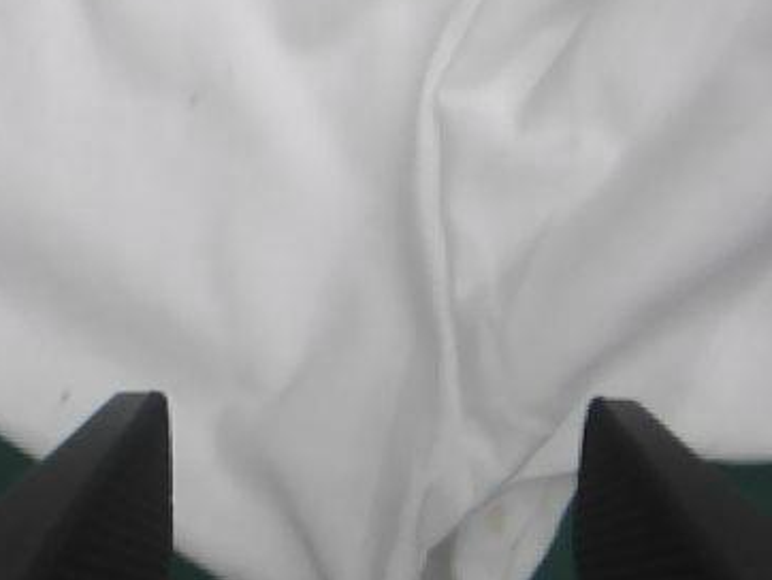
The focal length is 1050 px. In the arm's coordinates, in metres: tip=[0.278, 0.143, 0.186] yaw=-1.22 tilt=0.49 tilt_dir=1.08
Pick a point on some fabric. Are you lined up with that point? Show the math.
Fabric: at (387, 94)
Going straight down, the gripper lands at: (533, 347)
Offset right in the image ≈ -0.032 m
Offset up in the image ≈ 0.053 m
Image right, in the arm's axes = (cos(yaw), sin(yaw)) = (cos(-1.22), sin(-1.22)) = (0.344, -0.939)
Image up, in the arm's axes = (-sin(yaw), cos(yaw)) = (0.939, 0.344)
Move = offset right · image right + offset up · image up = -0.032 · (0.344, -0.939) + 0.053 · (0.939, 0.344) = (0.039, 0.048) m
New position = tip + move = (0.278, 0.143) + (0.039, 0.048) = (0.317, 0.191) m
Length of the move = √(0.039² + 0.048²) = 0.062 m
Lined up (within 0.02 m)? 0.062 ≥ 0.02, so no
